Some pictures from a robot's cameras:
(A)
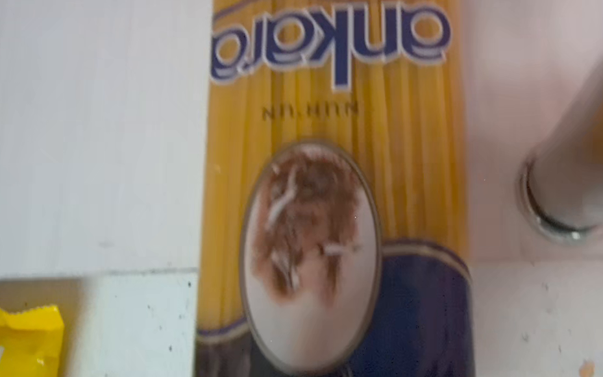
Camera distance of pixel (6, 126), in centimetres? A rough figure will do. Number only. 21
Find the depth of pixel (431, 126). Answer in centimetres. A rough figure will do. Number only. 12
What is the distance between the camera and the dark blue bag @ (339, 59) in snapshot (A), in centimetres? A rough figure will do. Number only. 13
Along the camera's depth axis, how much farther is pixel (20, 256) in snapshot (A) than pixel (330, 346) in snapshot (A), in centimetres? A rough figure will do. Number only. 8
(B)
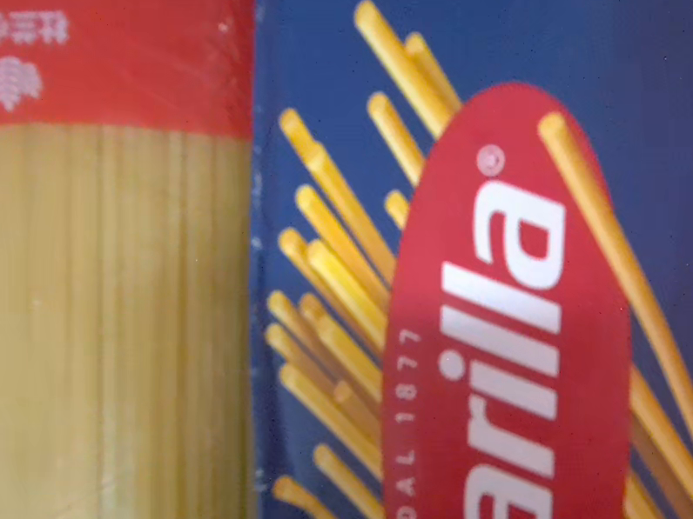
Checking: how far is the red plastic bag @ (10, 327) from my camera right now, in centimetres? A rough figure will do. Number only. 11
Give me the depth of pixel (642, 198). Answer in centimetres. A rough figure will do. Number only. 7
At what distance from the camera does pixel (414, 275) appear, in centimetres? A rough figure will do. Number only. 8
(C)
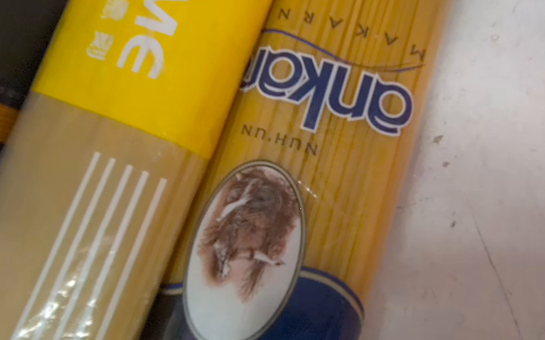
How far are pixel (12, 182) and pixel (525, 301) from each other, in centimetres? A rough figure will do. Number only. 18
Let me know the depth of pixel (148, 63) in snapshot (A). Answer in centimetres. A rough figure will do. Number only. 19
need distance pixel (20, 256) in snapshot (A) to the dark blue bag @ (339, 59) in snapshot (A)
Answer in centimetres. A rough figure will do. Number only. 14
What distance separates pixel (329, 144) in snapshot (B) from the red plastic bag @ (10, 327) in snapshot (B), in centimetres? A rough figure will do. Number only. 6
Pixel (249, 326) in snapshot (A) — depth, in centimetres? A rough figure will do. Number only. 12
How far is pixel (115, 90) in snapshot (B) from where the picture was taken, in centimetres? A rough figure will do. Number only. 10
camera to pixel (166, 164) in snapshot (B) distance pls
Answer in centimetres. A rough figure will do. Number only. 10
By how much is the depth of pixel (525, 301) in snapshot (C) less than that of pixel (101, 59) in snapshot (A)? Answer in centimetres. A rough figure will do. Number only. 8
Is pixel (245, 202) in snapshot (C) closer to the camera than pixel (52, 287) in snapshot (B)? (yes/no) No.
